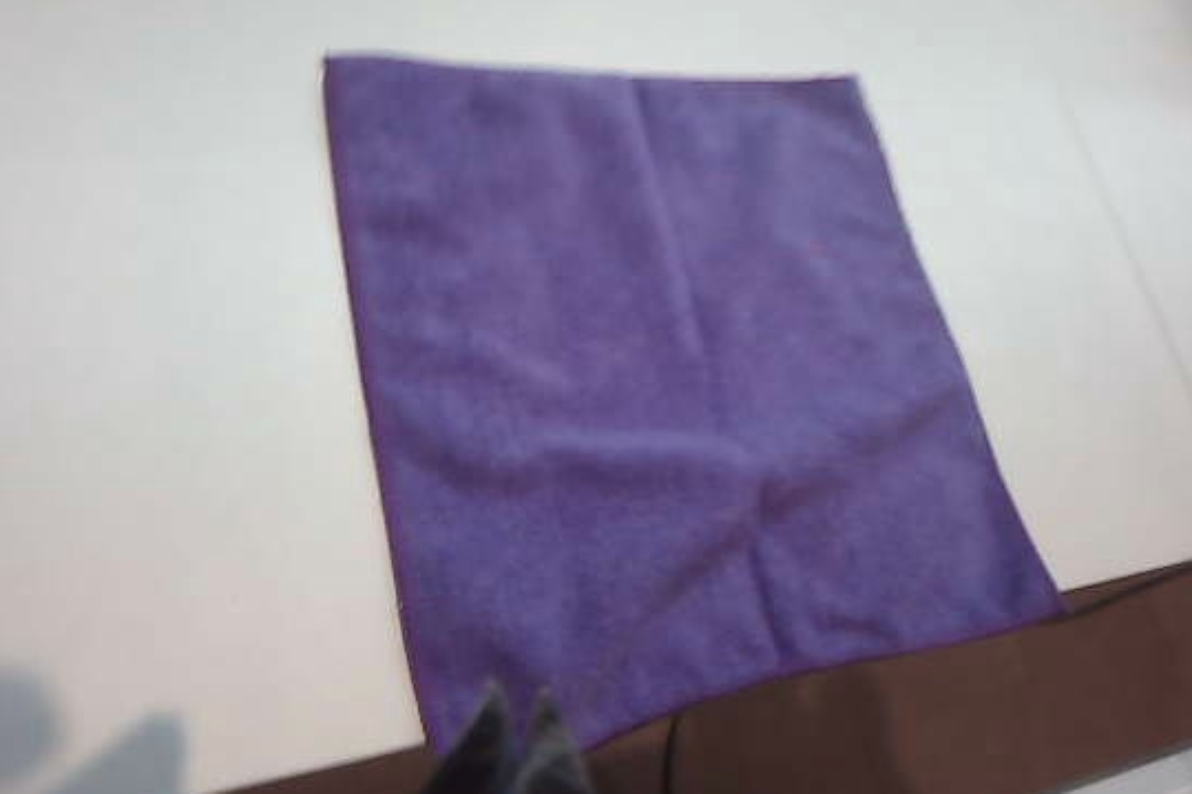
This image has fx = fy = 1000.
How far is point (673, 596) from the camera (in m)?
0.385
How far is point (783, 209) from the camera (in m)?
0.498
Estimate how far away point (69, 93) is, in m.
0.369
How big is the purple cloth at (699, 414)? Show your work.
Actual span ~ 28.1 cm
Edges: (644, 79), (743, 683)
Span in the image = sqrt((743 - 644)**2 + (683 - 79)**2) = 612 px
